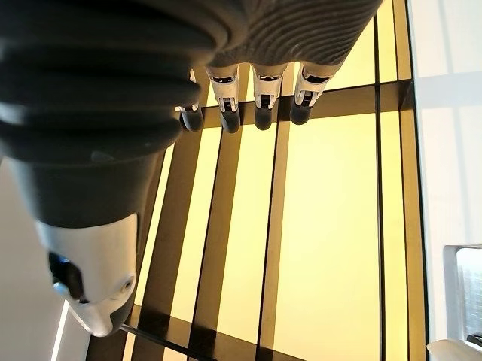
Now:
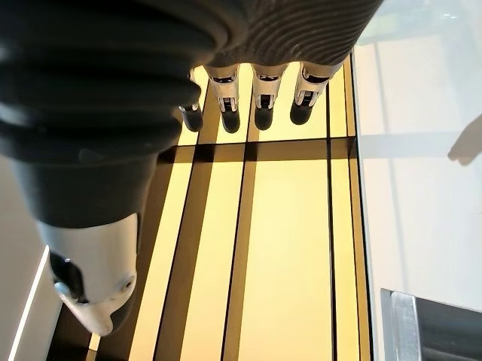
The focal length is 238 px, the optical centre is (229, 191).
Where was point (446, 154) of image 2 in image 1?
out of view
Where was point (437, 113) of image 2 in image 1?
out of view
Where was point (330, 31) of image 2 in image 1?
on the gripper
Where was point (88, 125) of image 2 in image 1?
on the gripper
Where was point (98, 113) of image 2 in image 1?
on the gripper
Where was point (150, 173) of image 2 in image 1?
on the gripper
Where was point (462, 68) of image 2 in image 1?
out of view
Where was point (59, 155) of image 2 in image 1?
on the gripper
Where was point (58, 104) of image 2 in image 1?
on the gripper
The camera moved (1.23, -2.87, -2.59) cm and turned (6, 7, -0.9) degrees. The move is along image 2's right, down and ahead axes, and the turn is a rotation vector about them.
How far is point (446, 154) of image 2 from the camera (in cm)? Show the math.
In image 1: out of view, so can't triangulate
Estimated depth ≈ 50.0 cm
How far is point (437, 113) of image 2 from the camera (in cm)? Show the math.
In image 1: out of view, so can't triangulate
Estimated depth ≈ 53.5 cm
